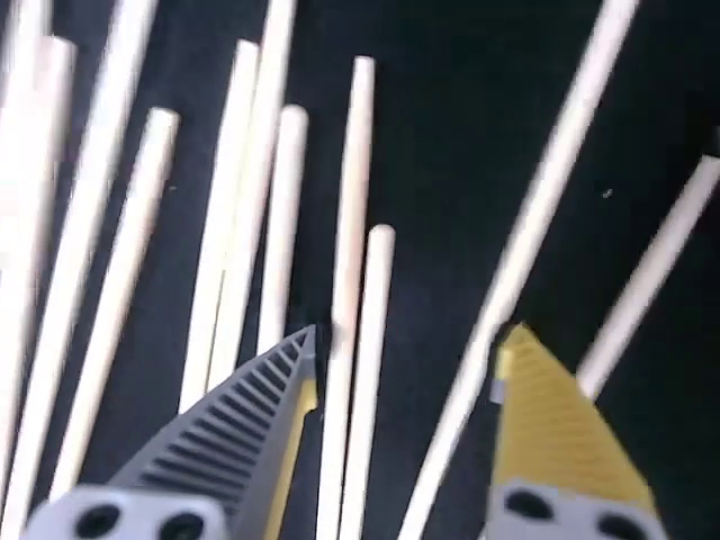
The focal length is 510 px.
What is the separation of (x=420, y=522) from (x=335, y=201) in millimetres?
107

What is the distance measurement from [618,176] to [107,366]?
0.148 m

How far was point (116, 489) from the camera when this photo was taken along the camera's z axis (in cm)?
7.7

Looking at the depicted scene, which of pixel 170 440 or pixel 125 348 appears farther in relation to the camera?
pixel 125 348

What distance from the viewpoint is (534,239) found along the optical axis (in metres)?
0.128

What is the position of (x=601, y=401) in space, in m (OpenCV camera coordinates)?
(0.068, 0.035, 0.142)

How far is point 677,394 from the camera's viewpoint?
5.50 inches

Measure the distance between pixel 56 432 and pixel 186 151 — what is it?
0.100 m

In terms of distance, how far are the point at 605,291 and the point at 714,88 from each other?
52 mm

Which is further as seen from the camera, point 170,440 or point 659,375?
point 659,375

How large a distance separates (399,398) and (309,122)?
0.264 feet

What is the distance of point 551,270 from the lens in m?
0.131

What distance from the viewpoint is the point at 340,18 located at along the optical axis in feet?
0.369

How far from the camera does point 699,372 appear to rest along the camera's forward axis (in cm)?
13.7

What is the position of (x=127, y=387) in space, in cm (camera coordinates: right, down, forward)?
(-6.9, 3.4, 15.4)

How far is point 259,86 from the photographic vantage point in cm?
12.0

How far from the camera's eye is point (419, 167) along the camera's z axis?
0.123 meters

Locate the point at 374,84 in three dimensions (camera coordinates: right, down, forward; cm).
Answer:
(0.4, -4.3, 11.7)

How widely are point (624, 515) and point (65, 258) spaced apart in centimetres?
14.1

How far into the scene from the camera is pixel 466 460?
0.500 ft

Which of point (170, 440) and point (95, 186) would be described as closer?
point (170, 440)
